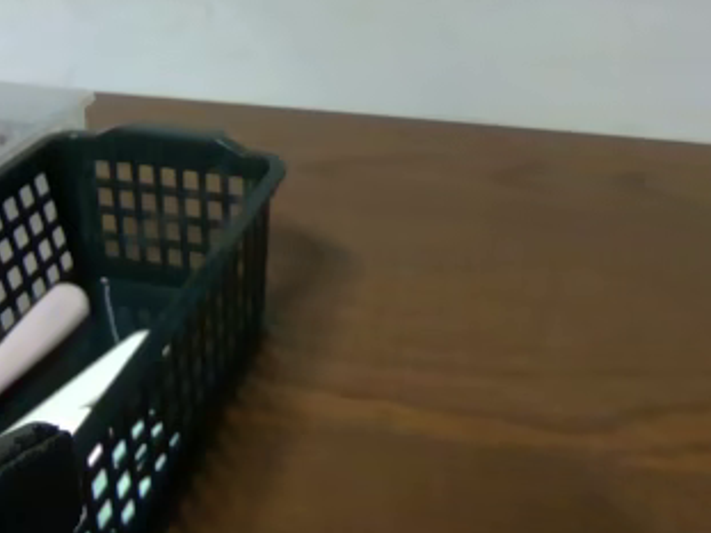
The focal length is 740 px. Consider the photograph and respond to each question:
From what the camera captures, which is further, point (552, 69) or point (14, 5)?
point (14, 5)

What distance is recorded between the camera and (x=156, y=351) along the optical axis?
0.849 feet

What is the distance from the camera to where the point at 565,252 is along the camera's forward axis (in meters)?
0.447

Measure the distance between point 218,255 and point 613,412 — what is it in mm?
190

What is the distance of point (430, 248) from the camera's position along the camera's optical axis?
45.1 centimetres

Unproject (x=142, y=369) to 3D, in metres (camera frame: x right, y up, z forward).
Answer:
(-0.068, -0.033, 0.248)

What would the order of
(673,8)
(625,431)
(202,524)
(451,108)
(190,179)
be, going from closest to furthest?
(202,524), (625,431), (190,179), (673,8), (451,108)

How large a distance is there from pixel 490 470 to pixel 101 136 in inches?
9.59

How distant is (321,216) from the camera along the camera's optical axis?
0.482 meters

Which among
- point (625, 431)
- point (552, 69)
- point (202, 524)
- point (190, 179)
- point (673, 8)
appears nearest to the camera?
point (202, 524)

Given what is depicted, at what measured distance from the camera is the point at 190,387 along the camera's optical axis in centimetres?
30.5

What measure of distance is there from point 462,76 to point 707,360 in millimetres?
299

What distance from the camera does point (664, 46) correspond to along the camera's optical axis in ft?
1.724

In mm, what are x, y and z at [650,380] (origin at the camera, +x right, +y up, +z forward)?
(143, -55, 352)

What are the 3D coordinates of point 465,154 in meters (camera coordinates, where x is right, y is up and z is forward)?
(0.084, 0.085, 0.556)

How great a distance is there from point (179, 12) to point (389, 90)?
17.6cm

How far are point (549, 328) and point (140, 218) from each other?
22.1 centimetres

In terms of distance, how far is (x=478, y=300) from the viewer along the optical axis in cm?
40.6

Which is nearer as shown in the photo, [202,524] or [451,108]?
[202,524]

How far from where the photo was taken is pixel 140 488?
275mm

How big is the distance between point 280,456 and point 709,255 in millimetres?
291

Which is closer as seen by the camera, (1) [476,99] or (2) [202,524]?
(2) [202,524]

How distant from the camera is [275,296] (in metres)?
0.412
